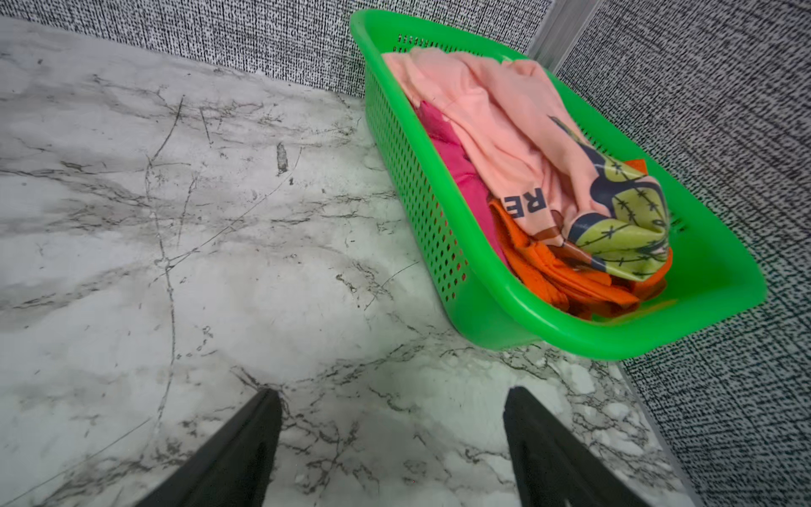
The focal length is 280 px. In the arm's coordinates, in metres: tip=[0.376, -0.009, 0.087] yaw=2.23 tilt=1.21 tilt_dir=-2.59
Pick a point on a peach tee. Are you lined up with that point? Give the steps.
Peach tee: pixel (491, 118)
Spot straight below the gripper: (355, 451)
Error right in the image: about 0.064 m
Error up in the image: about 0.183 m
Image right, in the arm's axes = (cos(yaw), sin(yaw)) = (cos(2.23), sin(2.23)) = (-0.612, 0.790)
Image up, in the arm's axes = (-sin(yaw), cos(yaw)) = (-0.790, -0.612)
Move = error right * image right + error up * image up = 0.064 * (-0.612, 0.790) + 0.183 * (-0.790, -0.612) = (-0.184, -0.061) m
New position = tip + move = (0.376, -0.009) + (-0.184, -0.061) = (0.192, -0.070) m
Distance to move = sqrt((-0.184)^2 + (-0.061)^2) = 0.194 m
Lined up (within 0.02 m)? 0.194 >= 0.02, so no
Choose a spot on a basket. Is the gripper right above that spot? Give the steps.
Basket: pixel (421, 197)
Spot straight below the gripper: (355, 451)
Error right in the image: about 0.026 m
Error up in the image: about 0.148 m
Image right, in the arm's axes = (cos(yaw), sin(yaw)) = (cos(2.23), sin(2.23)) = (-0.612, 0.790)
Image up, in the arm's axes = (-sin(yaw), cos(yaw)) = (-0.790, -0.612)
Move = error right * image right + error up * image up = 0.026 * (-0.612, 0.790) + 0.148 * (-0.790, -0.612) = (-0.133, -0.070) m
New position = tip + move = (0.376, -0.009) + (-0.133, -0.070) = (0.243, -0.079) m
Distance to move = sqrt((-0.133)^2 + (-0.070)^2) = 0.150 m
Lined up (within 0.02 m)? 0.150 >= 0.02, so no
